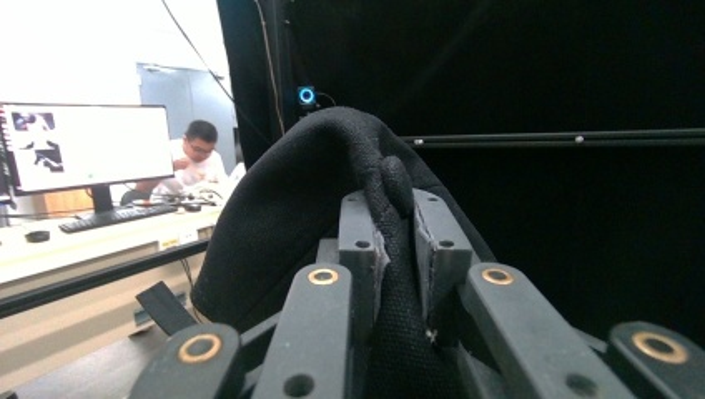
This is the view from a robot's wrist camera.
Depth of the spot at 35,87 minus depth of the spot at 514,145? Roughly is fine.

175 cm more distance.

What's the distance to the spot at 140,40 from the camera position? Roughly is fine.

Close to 355 cm.

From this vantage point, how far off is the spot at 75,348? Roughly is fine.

It's about 127 cm away.

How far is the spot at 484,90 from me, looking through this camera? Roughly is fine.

It's about 115 cm away.

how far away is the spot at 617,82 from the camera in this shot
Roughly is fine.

Roughly 96 cm.

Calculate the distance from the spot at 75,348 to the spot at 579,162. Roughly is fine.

Just about 177 cm.

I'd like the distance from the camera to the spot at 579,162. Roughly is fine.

About 104 cm from the camera.

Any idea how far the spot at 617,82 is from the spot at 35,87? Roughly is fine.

They're about 381 cm apart.

